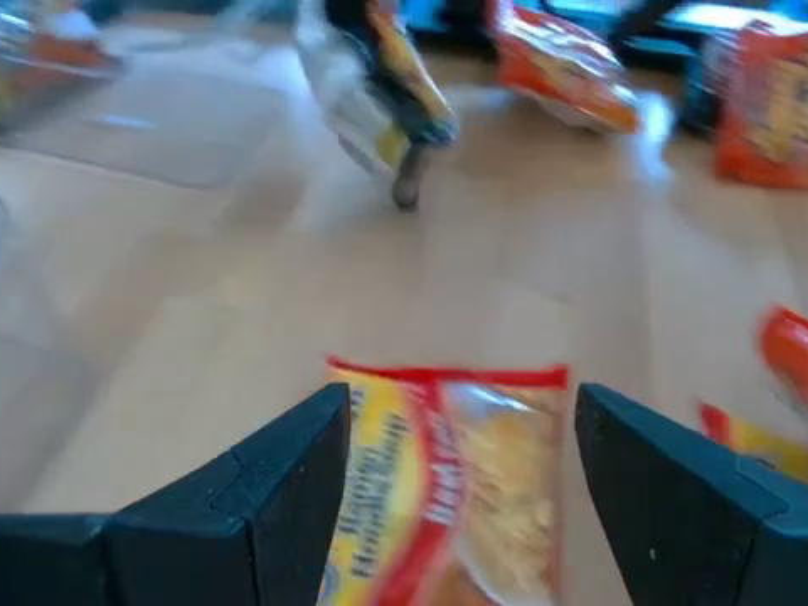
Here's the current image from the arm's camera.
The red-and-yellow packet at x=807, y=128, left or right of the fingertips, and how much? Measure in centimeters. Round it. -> Estimate: 27 cm to the right.
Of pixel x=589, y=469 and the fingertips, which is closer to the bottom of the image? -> Pixel x=589, y=469 is nearer the bottom of the image than the fingertips.
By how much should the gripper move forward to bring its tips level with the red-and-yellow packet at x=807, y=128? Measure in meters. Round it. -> 0.31 m along the approach axis.
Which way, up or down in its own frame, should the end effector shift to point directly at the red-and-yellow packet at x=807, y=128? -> It's up.
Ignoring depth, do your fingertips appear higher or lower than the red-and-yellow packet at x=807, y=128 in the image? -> In the image, the fingertips appear lower than the red-and-yellow packet at x=807, y=128.
